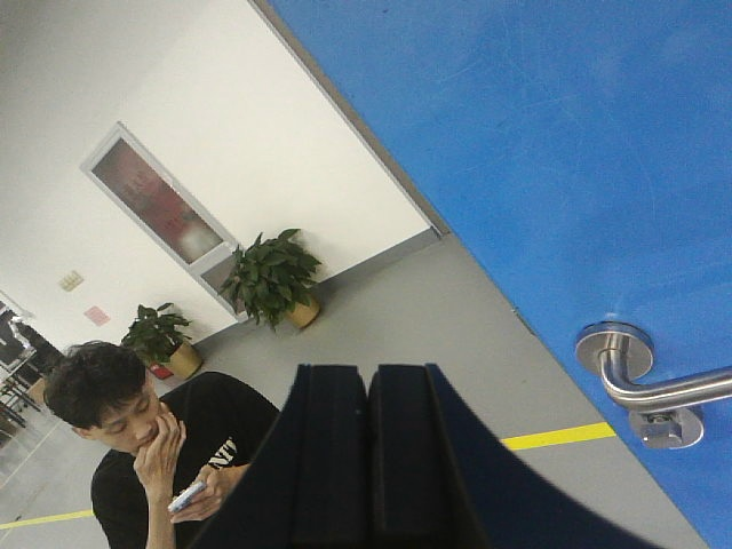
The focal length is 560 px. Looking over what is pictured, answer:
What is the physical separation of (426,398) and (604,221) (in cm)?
24.2

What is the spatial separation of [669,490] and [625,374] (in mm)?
243

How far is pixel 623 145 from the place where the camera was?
0.28 metres

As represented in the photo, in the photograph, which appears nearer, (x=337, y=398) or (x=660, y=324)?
(x=337, y=398)

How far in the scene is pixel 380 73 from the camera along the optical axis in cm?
30.2

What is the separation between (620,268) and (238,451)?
1360 mm

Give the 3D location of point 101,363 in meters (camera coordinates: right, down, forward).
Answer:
(-0.598, 0.243, 1.292)

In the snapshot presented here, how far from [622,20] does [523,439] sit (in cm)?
196.4

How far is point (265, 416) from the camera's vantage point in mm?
1517

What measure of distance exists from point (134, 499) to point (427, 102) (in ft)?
4.78

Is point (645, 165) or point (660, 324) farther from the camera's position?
point (660, 324)

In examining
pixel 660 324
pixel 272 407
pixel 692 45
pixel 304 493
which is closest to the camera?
pixel 304 493

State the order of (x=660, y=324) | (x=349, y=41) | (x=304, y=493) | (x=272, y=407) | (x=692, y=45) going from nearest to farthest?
(x=304, y=493) < (x=692, y=45) < (x=349, y=41) < (x=660, y=324) < (x=272, y=407)

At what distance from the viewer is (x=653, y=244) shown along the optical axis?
31.2 cm

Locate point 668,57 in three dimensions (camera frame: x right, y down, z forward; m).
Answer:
(0.138, -0.090, 0.257)

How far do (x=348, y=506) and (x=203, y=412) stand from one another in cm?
151.3

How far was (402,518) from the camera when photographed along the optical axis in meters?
0.08

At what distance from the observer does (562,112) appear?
28.5cm

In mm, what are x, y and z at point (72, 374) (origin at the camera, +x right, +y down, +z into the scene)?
(-655, 266, 1278)

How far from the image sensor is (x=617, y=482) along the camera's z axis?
1.64m

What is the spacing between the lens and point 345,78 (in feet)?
1.02

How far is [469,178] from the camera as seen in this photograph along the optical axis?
1.062 ft

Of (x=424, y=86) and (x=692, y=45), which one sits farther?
(x=424, y=86)
